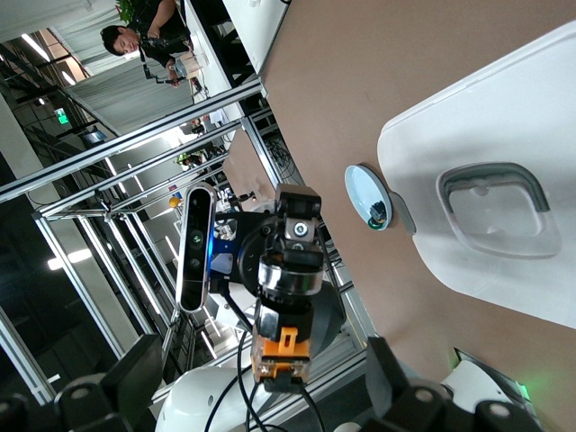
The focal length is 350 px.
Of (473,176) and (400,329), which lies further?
(400,329)

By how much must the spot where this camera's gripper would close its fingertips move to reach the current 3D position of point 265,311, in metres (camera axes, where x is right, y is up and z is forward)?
(-0.002, 0.011, 0.016)

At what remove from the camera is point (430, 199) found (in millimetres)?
400

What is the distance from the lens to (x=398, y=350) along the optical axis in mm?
1323

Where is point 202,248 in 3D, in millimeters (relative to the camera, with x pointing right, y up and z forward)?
(-74, -26, 292)

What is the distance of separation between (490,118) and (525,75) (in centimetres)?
4.4

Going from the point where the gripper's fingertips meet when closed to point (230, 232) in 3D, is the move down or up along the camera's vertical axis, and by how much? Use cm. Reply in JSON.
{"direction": "up", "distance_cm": 4.6}

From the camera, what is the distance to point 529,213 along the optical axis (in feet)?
0.929

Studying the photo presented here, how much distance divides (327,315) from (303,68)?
29.74 inches

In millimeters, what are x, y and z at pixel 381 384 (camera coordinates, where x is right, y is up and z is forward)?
(32, -59, 123)

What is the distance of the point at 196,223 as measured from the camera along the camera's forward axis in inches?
11.36

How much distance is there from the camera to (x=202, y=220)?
0.948ft

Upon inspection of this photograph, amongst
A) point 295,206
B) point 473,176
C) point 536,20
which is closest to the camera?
point 295,206

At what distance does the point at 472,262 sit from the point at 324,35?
595mm

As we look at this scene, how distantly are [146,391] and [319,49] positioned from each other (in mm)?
822

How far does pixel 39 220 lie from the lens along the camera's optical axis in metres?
1.807

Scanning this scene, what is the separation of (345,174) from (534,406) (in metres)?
0.641

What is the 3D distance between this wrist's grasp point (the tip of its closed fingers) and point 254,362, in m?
0.031

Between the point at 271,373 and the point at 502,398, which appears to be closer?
the point at 271,373

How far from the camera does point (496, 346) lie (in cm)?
70.8

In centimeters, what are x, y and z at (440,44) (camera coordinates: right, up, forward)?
(21.2, 24.4, 48.7)

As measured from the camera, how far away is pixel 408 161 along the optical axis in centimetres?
40.6

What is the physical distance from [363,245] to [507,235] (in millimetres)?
823

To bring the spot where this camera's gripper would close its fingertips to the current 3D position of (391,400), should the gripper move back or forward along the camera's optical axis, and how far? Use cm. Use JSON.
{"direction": "back", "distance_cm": 5.0}

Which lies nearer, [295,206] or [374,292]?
[295,206]

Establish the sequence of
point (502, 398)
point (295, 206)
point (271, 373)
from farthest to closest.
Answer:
1. point (502, 398)
2. point (295, 206)
3. point (271, 373)

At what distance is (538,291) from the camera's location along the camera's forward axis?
12.37 inches
